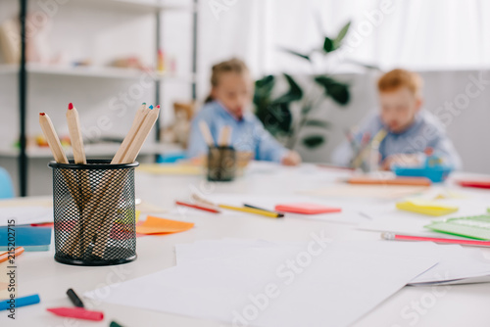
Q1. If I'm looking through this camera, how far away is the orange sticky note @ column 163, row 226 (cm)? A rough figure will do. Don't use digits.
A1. ninety-six centimetres

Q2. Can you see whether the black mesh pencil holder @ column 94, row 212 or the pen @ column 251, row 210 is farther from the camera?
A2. the pen

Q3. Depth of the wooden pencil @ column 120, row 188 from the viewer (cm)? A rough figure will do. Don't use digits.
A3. eighty centimetres

